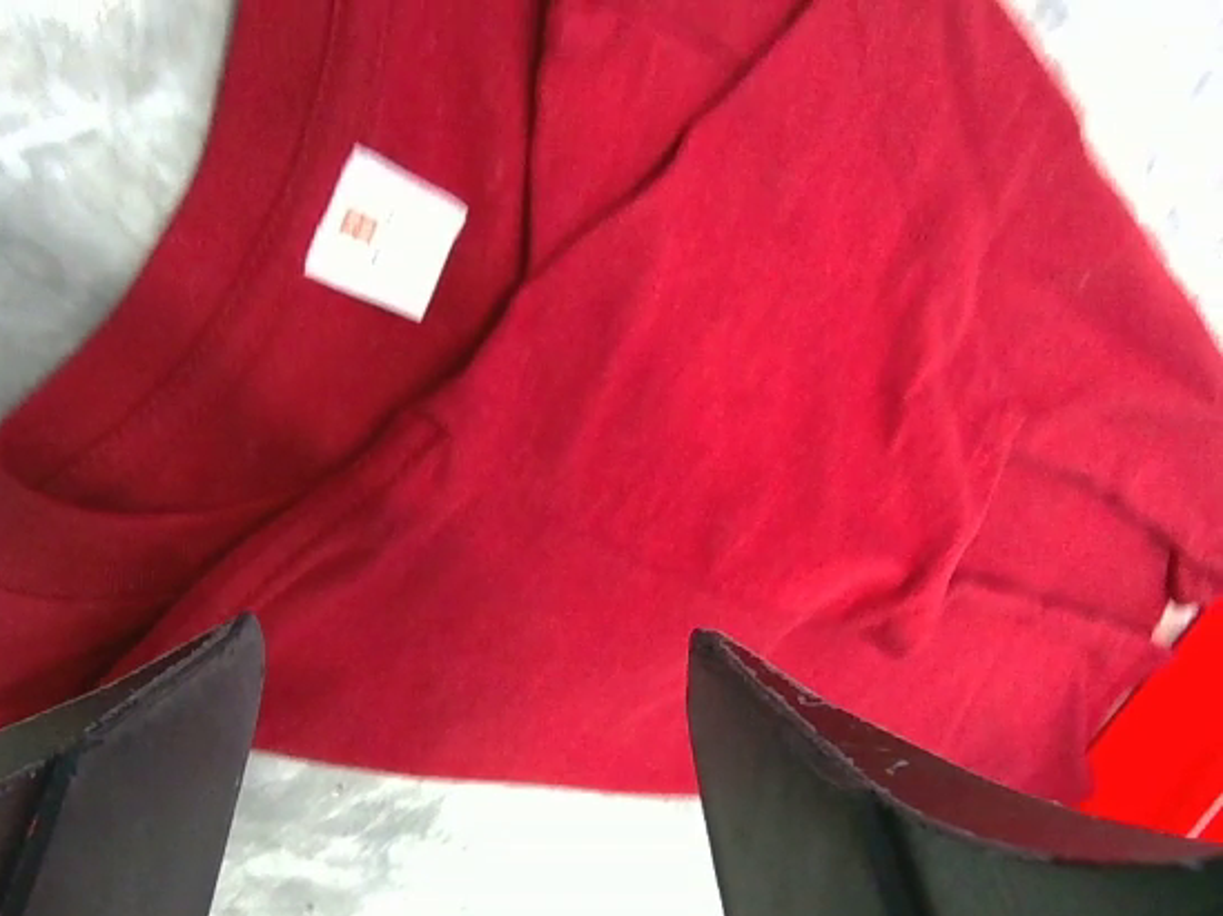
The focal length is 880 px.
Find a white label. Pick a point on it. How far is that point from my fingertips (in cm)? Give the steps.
Where the fingertips would meet: pixel (472, 644), depth: about 14.9 cm
White label: pixel (384, 239), depth: about 17.7 cm
Forward = object depth - fingertip depth = 17.7 - 14.9 = 2.8 cm
Right of the fingertips: about -1.9 cm
Down from the fingertips: about -7.9 cm
Distance = sqrt(forward^2 + right^2 + down^2) = sqrt(2.8^2 + (-1.9)^2 + (-7.9)^2) = 8.6 cm
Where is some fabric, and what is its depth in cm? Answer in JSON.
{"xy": [800, 295], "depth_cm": 24.9}
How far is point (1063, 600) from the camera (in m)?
0.457
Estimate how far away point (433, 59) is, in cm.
16.7
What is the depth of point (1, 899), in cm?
7.4
